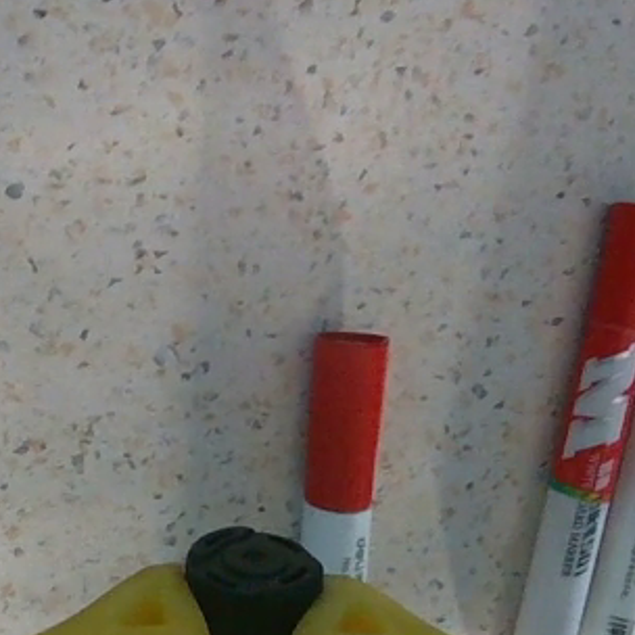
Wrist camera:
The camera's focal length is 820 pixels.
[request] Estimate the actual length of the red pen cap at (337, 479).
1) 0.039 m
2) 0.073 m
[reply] 1) 0.039 m
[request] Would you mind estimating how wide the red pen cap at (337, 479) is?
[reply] 0.016 m
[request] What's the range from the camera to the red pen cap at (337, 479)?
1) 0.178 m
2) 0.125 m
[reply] 1) 0.178 m
